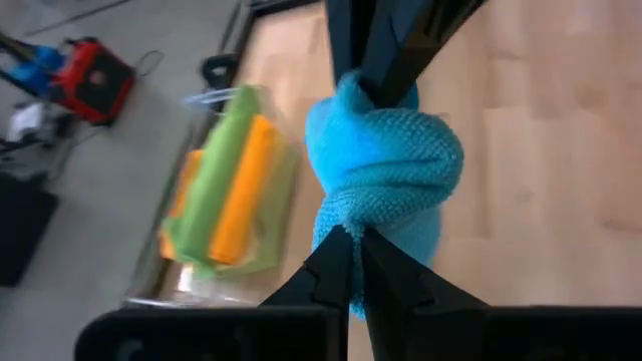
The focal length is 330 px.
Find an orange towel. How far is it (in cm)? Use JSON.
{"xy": [228, 241], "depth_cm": 30.8}
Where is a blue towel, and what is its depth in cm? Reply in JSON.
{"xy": [386, 153], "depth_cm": 9.9}
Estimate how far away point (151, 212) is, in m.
1.771
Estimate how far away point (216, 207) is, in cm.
32.3
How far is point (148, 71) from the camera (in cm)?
242.0
